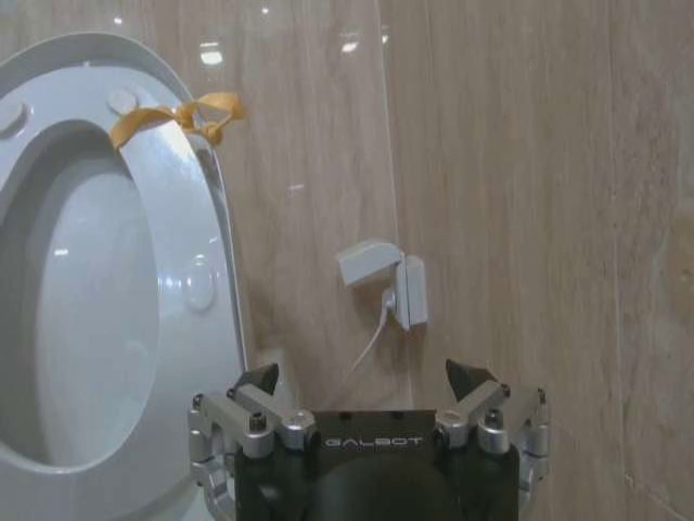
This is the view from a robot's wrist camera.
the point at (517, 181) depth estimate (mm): 360
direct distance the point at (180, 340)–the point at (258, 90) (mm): 508
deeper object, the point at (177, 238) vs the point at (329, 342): point at (329, 342)
